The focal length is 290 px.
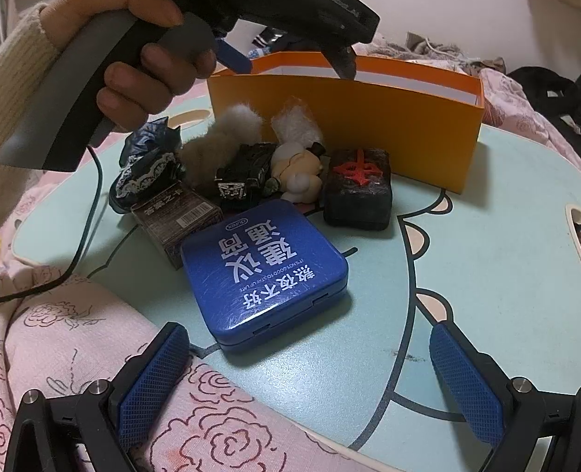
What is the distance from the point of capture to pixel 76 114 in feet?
0.328

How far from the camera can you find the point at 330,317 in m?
0.131

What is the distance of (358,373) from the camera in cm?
11.1

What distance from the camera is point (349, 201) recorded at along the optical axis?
6.21 inches

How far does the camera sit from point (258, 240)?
0.141 meters

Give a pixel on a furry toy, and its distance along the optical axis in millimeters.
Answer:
[221, 140], 190 millimeters

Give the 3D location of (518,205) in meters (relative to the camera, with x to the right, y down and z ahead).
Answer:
(0.184, -0.027, 0.182)

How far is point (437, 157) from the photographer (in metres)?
0.182

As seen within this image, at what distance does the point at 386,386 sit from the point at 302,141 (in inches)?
6.19

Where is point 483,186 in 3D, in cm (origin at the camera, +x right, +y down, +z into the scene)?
(15.9, -4.3, 20.1)

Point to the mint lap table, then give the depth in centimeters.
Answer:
(518, 252), 14.9 centimeters

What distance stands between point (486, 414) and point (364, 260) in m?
0.105

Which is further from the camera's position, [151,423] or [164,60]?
[164,60]

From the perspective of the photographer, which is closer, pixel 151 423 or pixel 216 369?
pixel 151 423

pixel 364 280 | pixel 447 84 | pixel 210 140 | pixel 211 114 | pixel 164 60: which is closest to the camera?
pixel 164 60

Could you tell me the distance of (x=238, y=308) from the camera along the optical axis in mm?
115

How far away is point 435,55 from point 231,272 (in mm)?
1248

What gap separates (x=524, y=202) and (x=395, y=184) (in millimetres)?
121

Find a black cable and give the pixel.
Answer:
(78, 252)

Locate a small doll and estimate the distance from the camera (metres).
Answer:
(296, 168), 0.178 metres

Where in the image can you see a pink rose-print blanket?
(216, 445)

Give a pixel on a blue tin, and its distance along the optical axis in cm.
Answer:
(263, 271), 12.8 cm

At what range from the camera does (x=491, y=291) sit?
131 mm
